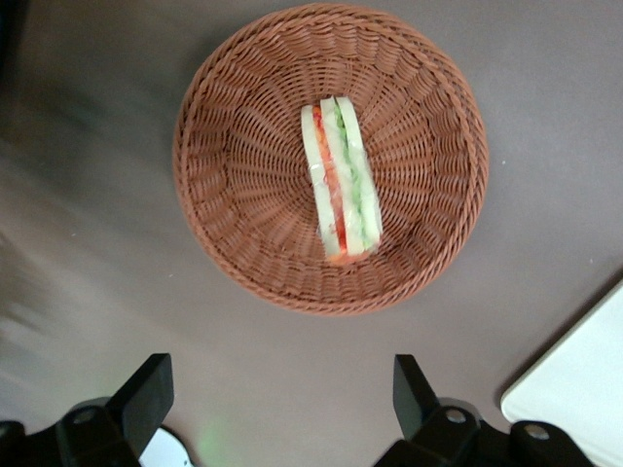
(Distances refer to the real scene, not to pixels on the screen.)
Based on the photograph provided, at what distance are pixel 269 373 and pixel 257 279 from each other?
0.621ft

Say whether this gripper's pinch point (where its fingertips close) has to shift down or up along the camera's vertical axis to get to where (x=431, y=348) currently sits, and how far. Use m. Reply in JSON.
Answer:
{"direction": "down", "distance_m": 0.088}

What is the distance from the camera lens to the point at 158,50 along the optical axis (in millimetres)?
379

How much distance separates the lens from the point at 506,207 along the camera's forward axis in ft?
1.29

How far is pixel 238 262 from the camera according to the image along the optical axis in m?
0.41

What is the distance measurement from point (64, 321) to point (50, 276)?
0.247 ft

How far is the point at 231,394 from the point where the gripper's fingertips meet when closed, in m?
0.45

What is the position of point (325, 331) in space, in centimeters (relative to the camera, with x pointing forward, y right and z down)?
(49.1, 1.5, 12.0)

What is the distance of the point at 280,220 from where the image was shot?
0.42m

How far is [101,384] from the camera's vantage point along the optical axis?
1.949 feet

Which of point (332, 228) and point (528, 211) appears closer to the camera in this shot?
point (332, 228)

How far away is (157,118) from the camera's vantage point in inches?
16.04

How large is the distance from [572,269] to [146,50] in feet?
1.67

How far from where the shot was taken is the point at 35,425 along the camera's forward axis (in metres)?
0.66

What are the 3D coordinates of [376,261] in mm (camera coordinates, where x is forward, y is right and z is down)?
(420, 69, 25)

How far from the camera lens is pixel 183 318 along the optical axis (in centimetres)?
51.7

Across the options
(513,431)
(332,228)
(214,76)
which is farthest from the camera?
(214,76)

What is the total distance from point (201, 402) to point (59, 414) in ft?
0.89

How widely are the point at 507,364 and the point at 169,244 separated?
449mm

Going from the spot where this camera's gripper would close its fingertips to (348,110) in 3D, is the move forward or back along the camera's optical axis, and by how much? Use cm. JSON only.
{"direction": "forward", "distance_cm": 17.2}

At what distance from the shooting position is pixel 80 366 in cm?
58.5

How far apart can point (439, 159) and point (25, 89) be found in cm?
45.1

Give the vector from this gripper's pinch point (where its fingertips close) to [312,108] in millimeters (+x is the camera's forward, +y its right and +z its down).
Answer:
(184, 11, -172)

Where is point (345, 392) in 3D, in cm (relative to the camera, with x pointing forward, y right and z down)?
(52.9, 4.3, 21.6)

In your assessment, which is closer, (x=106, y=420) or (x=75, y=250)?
(x=106, y=420)

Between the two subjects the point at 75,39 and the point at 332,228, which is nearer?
the point at 332,228

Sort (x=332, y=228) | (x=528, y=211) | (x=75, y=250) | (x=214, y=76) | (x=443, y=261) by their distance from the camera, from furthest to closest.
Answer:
(x=75, y=250)
(x=528, y=211)
(x=443, y=261)
(x=214, y=76)
(x=332, y=228)
